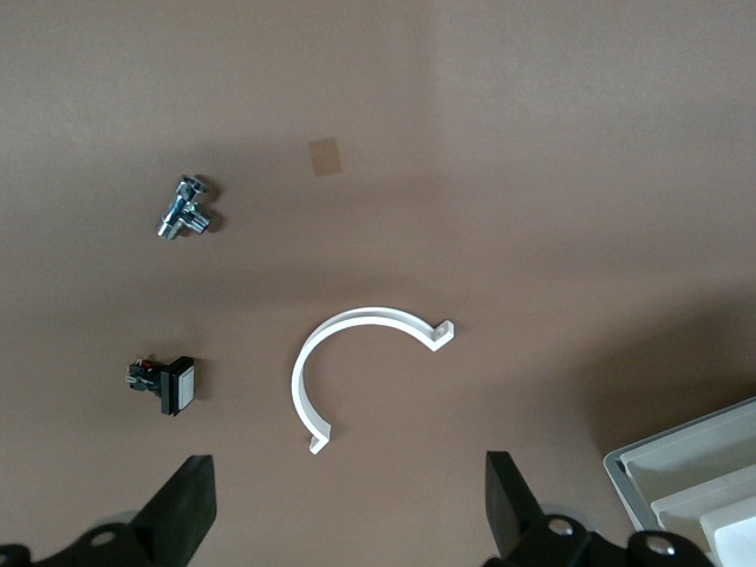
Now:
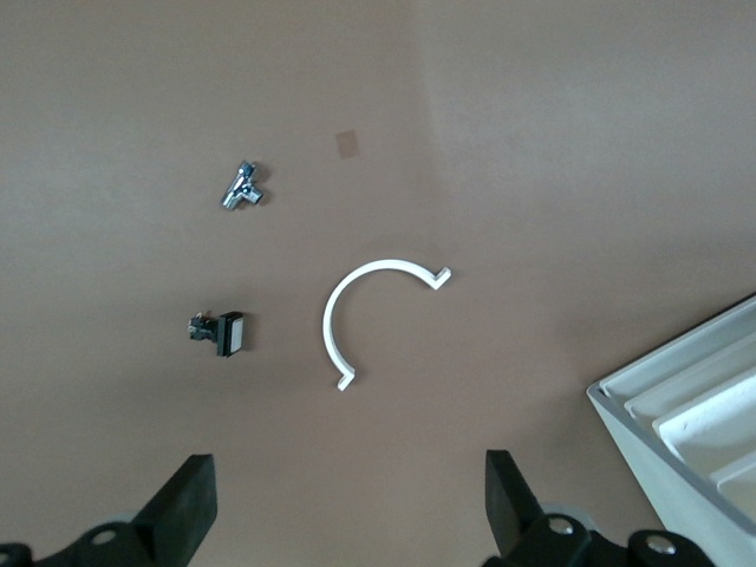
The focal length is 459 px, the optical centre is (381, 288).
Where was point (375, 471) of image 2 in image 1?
[351, 527]
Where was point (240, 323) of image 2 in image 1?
[190, 373]
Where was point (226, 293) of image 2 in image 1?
[170, 336]
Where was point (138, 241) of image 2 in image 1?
[52, 270]
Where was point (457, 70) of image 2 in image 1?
[485, 57]
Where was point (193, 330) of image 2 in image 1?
[132, 380]
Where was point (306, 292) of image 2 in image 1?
[271, 340]
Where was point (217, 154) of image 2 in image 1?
[147, 162]
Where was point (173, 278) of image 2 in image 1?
[101, 316]
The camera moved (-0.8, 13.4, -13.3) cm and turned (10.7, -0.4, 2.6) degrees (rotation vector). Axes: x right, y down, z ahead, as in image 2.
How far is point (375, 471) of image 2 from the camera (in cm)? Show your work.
In image 1: (351, 527)
Lens distortion: small
Without the rotation = (351, 527) rotated by (-10.7, 0.4, -2.6) degrees = (365, 650)
Parallax in y = 650 - 471 = 179 px
Pixels from centre = 650 - 288 = 362 px
Depth = (focal length * move down - pixels from centre * move ahead) / parallax = (459 * 13.4 - 362 * (-13.3)) / 179 = (6150.6 - (-4814.6)) / 179 = 10965.2 / 179 = 61.3 cm
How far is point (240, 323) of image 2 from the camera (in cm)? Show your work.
In image 1: (190, 373)
Lens distortion: small
Without the rotation = (190, 373) rotated by (-10.7, 0.4, -2.6) degrees = (189, 475)
Parallax in y = 475 - 323 = 152 px
Pixels from centre = 475 - 288 = 187 px
Depth = (focal length * move down - pixels from centre * move ahead) / parallax = (459 * 13.4 - 187 * (-13.3)) / 152 = (6150.6 - (-2487.1)) / 152 = 8637.7 / 152 = 56.8 cm
